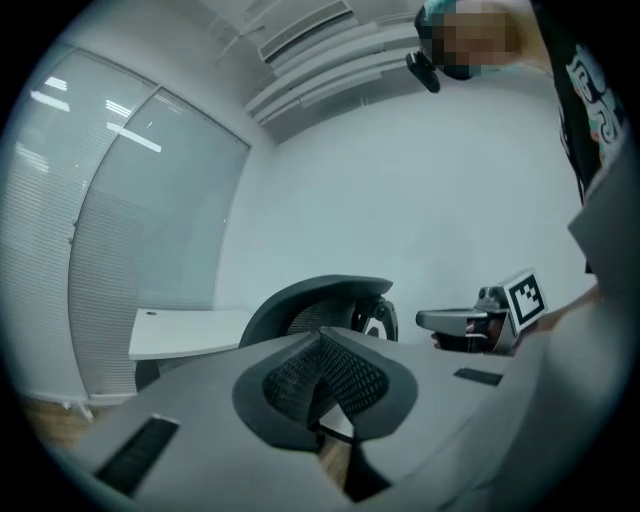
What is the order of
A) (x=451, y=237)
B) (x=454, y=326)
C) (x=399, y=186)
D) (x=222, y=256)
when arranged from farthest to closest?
1. (x=222, y=256)
2. (x=399, y=186)
3. (x=451, y=237)
4. (x=454, y=326)

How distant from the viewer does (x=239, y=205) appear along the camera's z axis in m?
1.21

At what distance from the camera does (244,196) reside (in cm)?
124.5

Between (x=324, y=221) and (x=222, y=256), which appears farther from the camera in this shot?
(x=222, y=256)

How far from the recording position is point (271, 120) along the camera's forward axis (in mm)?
1304

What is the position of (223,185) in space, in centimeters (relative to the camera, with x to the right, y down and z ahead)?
(-80.8, -58.3, 107.2)

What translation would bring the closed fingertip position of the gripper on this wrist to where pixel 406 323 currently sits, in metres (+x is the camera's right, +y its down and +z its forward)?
(0.389, 0.262, 0.495)

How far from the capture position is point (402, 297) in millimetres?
639

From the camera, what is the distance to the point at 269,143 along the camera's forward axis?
142.5cm

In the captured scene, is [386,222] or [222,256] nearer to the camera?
[386,222]

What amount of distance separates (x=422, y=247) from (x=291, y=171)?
119.2cm

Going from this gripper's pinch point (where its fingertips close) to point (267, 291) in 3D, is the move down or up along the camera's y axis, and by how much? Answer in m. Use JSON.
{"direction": "down", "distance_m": 0.221}

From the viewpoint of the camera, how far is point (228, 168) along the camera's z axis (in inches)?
42.85

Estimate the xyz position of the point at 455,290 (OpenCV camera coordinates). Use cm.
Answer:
(59.5, 15.6, 52.4)

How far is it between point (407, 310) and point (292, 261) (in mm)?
743

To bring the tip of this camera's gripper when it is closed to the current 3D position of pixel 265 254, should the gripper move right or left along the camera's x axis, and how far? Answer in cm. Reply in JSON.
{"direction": "left", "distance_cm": 44.7}

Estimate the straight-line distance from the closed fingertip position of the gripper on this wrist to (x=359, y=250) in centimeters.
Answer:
71.9

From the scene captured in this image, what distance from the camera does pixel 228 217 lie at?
3.757 feet

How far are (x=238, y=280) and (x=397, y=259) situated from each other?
124.2 centimetres

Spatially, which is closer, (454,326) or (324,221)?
(454,326)

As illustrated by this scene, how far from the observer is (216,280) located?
1.07m

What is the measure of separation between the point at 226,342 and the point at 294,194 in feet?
3.56

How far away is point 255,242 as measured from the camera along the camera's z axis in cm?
127.7

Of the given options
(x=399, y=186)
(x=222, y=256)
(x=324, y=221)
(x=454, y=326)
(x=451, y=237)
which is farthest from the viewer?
(x=222, y=256)

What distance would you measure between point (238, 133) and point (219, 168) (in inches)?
17.31

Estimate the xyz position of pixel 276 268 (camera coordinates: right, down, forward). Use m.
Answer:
(-0.320, 0.099, 1.081)

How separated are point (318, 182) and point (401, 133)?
682 mm
